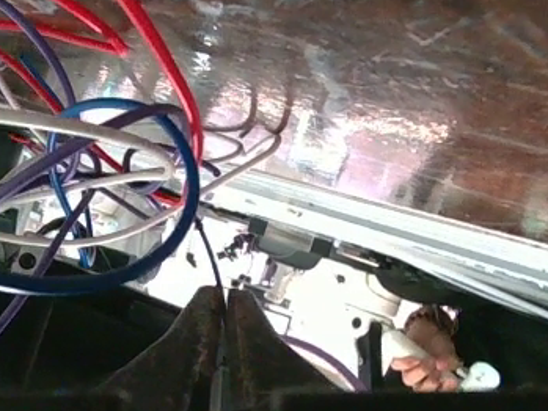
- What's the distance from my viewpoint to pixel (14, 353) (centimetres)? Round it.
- It's roughly 19 centimetres from the lens.
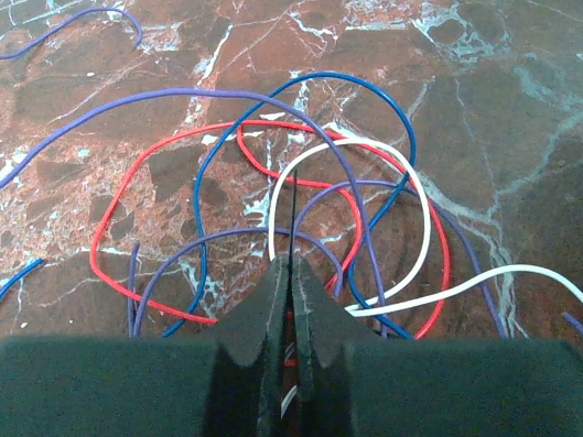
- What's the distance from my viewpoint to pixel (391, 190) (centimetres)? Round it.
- It's roughly 17 centimetres from the lens.
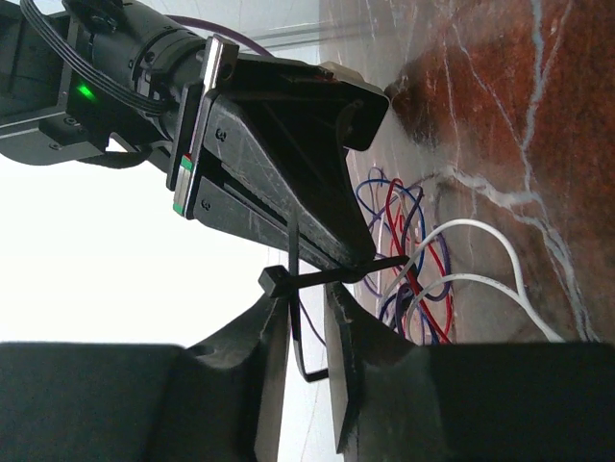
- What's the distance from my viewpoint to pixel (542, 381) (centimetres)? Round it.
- It's roughly 3 centimetres from the lens.
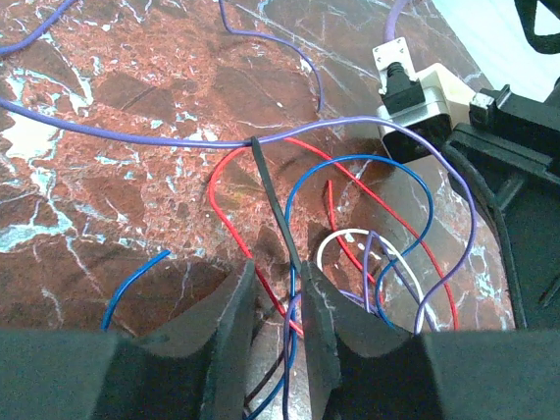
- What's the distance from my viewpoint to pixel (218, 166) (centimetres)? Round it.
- It's roughly 17 centimetres from the lens.
